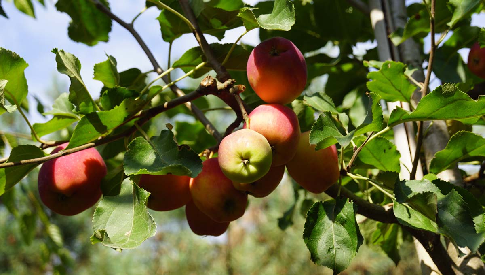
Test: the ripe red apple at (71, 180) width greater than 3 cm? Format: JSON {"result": true}
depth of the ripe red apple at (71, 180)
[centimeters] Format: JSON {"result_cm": 59.4}
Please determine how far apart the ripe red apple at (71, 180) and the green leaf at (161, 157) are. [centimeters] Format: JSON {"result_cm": 11.3}
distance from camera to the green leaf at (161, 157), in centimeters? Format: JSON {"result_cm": 53.5}
